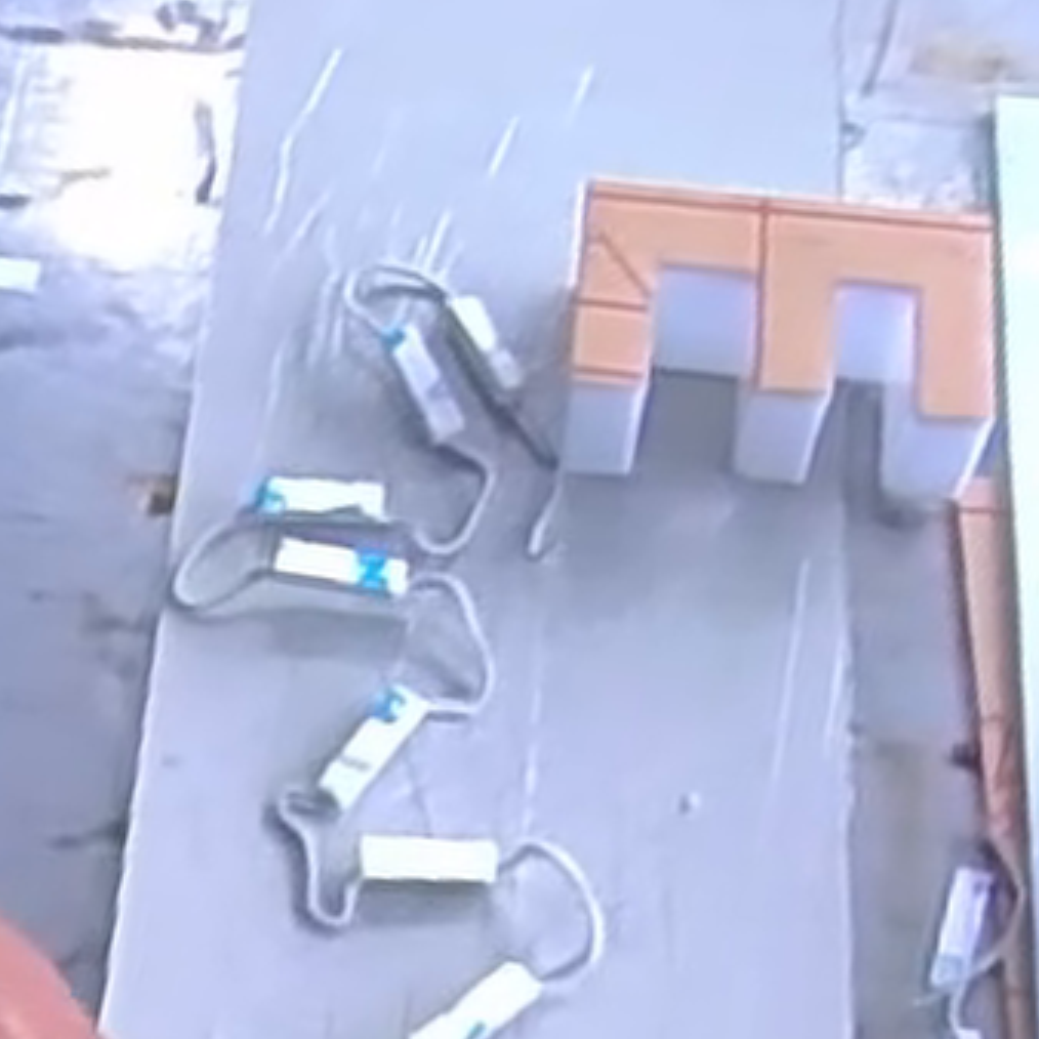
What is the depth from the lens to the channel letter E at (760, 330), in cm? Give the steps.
Edge pixels: (569, 325), (994, 368)
Real size across the view ~ 8.8 cm
Size in pixels = sqrt((994 - 569)**2 + (368 - 325)**2) = 427 px
Focal length ~ 2440 px
Depth = focal length * real size / size in pixels = 2440 * 8.8 / 427 = 50.3 cm
